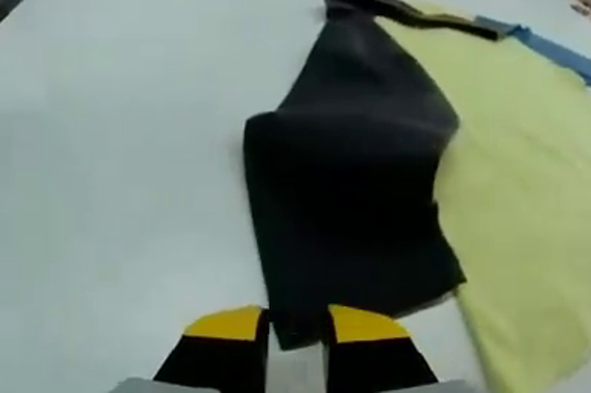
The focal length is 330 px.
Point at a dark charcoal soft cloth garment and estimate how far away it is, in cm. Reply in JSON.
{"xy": [344, 160], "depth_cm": 15.1}
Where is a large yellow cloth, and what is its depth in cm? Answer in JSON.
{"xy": [553, 208], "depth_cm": 17.3}
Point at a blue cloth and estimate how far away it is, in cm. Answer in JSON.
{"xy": [550, 48], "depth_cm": 38.5}
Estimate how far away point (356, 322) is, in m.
0.089
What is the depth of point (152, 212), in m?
0.148
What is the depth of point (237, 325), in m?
0.090
